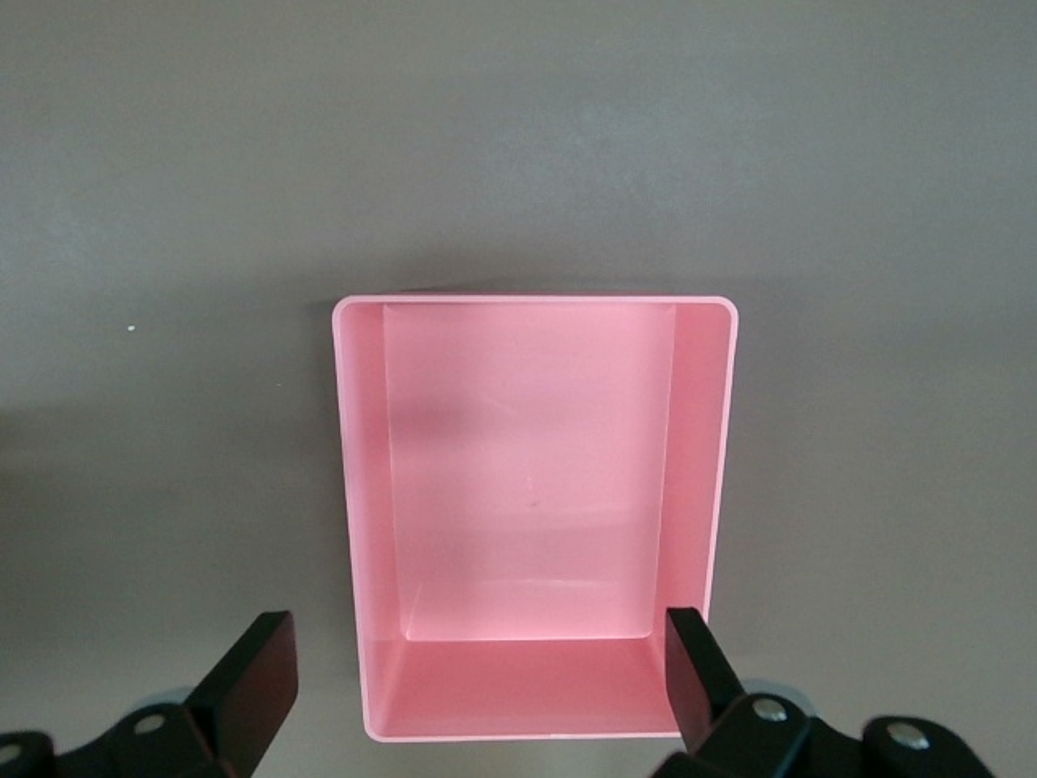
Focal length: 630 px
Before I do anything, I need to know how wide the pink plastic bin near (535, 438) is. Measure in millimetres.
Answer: 242
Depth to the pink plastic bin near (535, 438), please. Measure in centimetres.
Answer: 49.4
